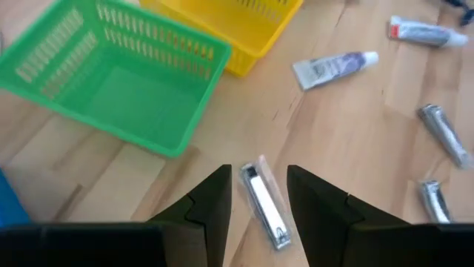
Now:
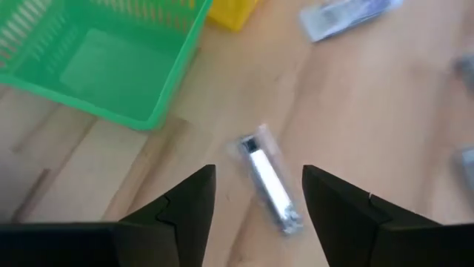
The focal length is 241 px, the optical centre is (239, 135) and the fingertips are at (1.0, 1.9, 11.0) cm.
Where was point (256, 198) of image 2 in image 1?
[254, 217]
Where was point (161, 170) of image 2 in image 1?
[176, 189]
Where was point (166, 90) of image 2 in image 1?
[191, 127]
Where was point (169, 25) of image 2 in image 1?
[188, 71]
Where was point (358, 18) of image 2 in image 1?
[339, 73]
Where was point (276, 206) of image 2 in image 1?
[270, 225]
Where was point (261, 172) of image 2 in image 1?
[258, 195]
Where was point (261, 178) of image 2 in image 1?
[258, 200]
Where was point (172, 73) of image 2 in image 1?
[196, 114]
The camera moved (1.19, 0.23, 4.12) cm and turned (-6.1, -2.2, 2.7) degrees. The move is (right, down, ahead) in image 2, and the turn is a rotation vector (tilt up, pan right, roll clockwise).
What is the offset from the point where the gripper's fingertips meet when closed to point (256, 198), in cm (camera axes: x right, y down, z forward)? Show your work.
Match in image 1: (254, 217)
Lens distortion: small
Without the rotation = (254, 217) rotated by (6.1, 2.2, -2.7) degrees = (266, 189)
Parallax in x = 266 - 256 = 10 px
Pixels from centre = 266 - 239 = 27 px
Depth = (focal length × move right - pixels from centre × move ahead) / parallax = (241 × 1.19 - 27 × 4.12) / 10 = (286.79 - 111.24) / 10 = 175.55 / 10 = 17.6 cm
Right of the camera = (x - centre x) × depth / focal length = (256 - 239) × 17.6 / 241 = 1.2 cm
Down from the camera = (y - centre y) × depth / focal length = (198 - 135) × 17.6 / 241 = 4.6 cm
Offset = (right, down, depth) - fingertips = (1.2, 4.6, 17.6) - (1.0, 1.9, 11.0) = (0.2, 2.7, 6.6) cm
Between the fingers? no
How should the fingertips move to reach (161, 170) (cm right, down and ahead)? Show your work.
Match in image 1: (176, 189)
Lens distortion: small
Without the rotation = (176, 189) rotated by (6.1, 2.2, -2.7) degrees = (189, 165)
Parallax in x = 189 - 161 = 28 px
Pixels from centre = 189 - 239 = -50 px
Depth = (focal length × move right - pixels from centre × move ahead) / parallax = (241 × 1.19 - (-50) × 4.12) / 28 = (286.79 - (-206)) / 28 = 492.79 / 28 = 17.6 cm
Right of the camera = (x - centre x) × depth / focal length = (161 - 239) × 17.6 / 241 = -5.7 cm
Down from the camera = (y - centre y) × depth / focal length = (170 - 135) × 17.6 / 241 = 2.6 cm
Offset = (right, down, depth) - fingertips = (-5.7, 2.6, 17.6) - (1.0, 1.9, 11.0) = (-6.7, 0.7, 6.6) cm
Between the fingers? no
